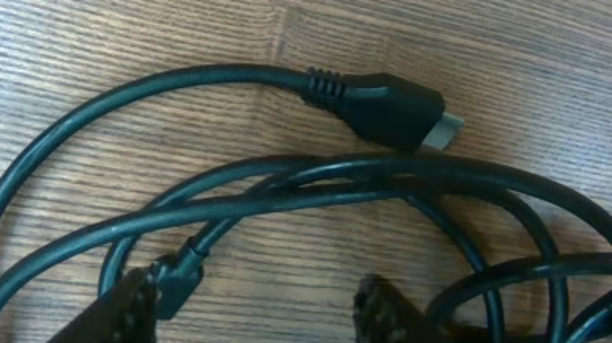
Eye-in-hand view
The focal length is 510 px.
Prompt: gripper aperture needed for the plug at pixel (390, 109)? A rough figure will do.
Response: ~2 centimetres

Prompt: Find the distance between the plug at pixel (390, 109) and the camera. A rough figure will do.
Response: ~15 centimetres

